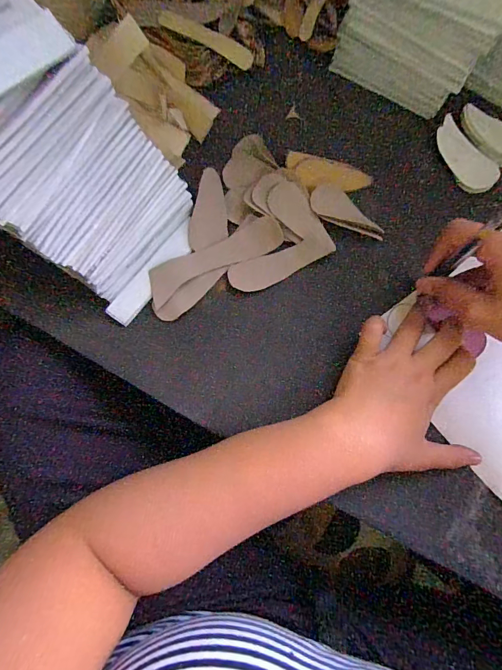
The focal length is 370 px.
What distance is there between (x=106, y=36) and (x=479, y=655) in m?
0.548

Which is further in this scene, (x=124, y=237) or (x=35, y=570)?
(x=124, y=237)

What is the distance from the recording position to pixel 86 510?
0.253 m

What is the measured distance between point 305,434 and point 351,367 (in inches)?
2.42

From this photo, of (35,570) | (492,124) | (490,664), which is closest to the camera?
(35,570)

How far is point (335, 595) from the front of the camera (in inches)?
12.19

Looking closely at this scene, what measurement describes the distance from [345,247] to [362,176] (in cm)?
7.1

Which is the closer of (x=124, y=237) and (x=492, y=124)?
(x=124, y=237)

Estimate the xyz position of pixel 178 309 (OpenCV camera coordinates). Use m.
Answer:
(-0.059, -0.021, 0.303)

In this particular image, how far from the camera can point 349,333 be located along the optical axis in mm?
307

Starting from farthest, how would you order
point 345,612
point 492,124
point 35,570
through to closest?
point 492,124
point 345,612
point 35,570

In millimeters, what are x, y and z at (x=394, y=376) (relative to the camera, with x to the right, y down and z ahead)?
(105, 31, 271)

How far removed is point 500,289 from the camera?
240 millimetres

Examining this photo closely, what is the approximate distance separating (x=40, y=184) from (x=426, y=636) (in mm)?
413

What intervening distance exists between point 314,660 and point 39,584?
0.174m

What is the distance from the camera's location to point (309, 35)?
33.6cm

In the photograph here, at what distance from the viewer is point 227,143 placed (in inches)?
12.90

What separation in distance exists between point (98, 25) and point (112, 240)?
0.617 ft

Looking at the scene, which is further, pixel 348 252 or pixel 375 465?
pixel 348 252

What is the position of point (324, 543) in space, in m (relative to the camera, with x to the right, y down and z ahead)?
(0.065, 0.186, 0.329)

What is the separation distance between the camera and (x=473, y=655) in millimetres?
261

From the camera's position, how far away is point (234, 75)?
33.3 cm

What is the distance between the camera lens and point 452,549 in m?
0.295
